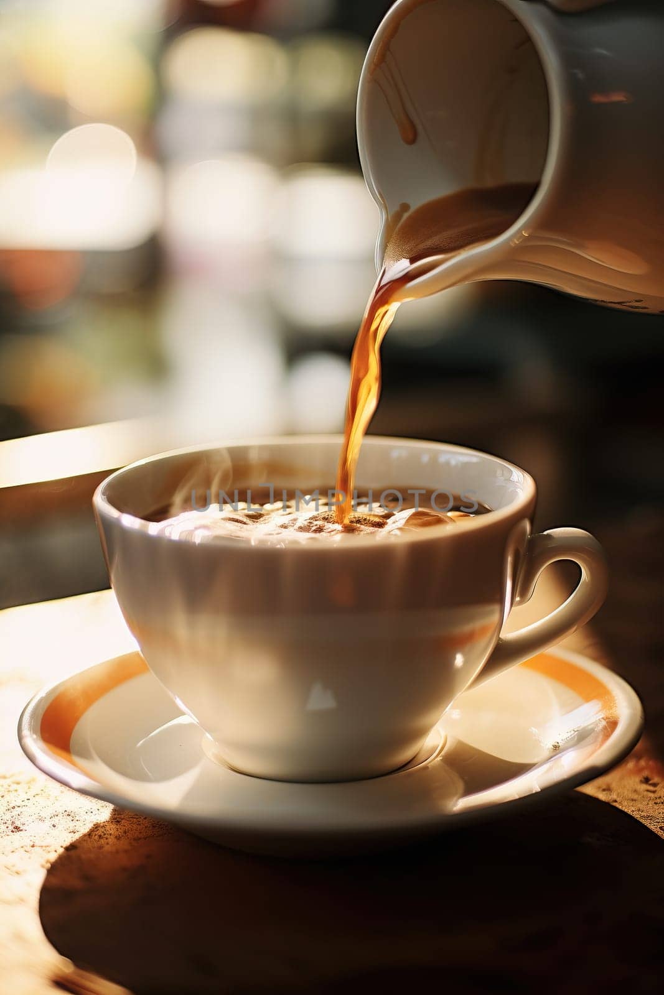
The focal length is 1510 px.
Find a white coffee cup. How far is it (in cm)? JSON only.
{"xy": [333, 603], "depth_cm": 33.6}
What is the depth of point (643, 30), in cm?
37.1
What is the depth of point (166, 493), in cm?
40.9
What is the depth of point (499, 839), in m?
0.35
